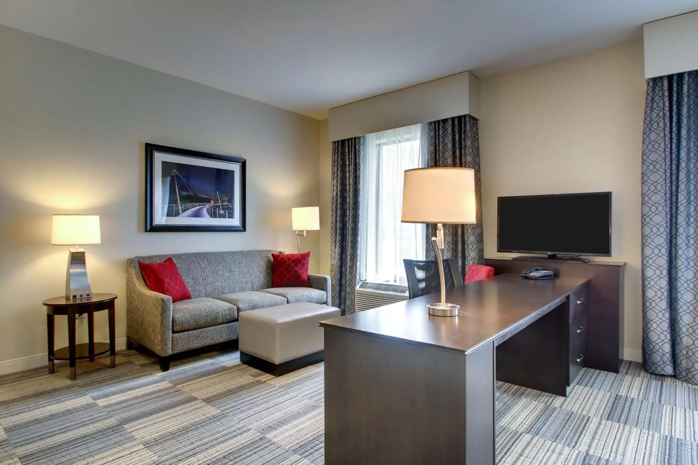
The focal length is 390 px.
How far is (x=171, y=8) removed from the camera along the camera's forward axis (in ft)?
9.18

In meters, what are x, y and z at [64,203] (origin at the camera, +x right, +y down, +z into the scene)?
(-2.47, -0.25, 3.39)

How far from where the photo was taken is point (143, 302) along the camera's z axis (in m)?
3.37

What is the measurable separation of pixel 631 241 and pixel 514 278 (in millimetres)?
1130

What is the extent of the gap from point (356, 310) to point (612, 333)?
2718mm

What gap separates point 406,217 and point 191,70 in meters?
3.24

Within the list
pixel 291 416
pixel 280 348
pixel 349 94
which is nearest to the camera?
pixel 291 416

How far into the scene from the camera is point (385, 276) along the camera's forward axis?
493 cm

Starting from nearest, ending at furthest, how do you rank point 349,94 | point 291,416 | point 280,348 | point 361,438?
point 361,438, point 291,416, point 280,348, point 349,94

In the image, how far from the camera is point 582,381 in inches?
116

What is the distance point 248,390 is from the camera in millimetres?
2840

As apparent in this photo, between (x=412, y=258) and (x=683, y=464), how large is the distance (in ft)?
9.86

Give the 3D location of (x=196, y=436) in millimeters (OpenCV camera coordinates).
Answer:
(-861, 1152, 2199)

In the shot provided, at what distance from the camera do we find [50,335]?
10.2 feet

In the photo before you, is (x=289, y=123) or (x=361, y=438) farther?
(x=289, y=123)

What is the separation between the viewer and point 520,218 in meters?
3.71

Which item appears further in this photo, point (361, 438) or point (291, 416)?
point (291, 416)

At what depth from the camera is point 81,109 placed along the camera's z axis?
11.4ft

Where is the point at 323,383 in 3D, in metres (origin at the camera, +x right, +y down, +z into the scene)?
(-0.20, 1.17, 3.03)

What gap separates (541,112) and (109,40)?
3.93 m

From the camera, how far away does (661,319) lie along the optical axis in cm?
303

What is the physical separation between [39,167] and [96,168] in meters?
0.42

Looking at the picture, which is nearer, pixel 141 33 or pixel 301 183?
pixel 141 33
